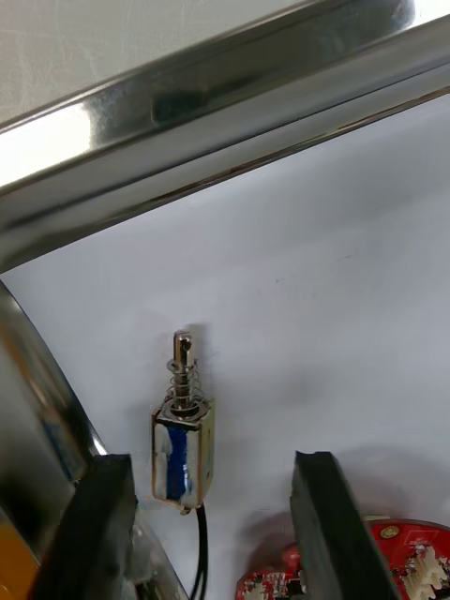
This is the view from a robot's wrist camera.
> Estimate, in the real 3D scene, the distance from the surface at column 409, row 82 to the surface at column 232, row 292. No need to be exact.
0.07 m
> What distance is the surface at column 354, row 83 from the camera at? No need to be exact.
0.08 m
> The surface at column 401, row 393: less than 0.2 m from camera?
Yes
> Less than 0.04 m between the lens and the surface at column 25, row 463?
No
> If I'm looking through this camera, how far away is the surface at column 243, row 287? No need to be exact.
0.11 m
